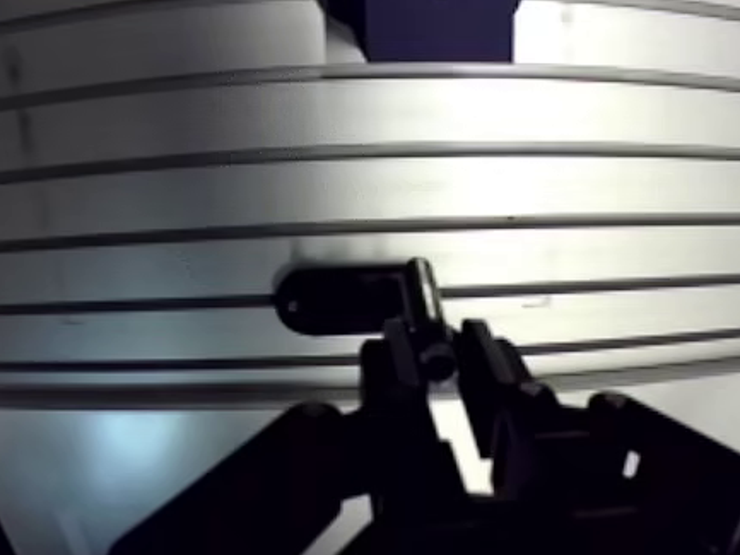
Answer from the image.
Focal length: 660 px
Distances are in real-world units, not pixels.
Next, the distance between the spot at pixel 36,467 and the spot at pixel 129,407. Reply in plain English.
roughly 0.114 metres
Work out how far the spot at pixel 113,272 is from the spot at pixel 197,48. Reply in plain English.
Approximately 0.162 metres.
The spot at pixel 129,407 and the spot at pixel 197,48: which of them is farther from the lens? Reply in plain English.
The spot at pixel 129,407 sits farther back.
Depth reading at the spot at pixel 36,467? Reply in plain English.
Estimated at 0.476 metres.
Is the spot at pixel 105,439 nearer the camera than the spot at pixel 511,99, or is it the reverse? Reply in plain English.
the spot at pixel 511,99
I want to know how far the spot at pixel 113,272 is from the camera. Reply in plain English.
0.421 metres or so.
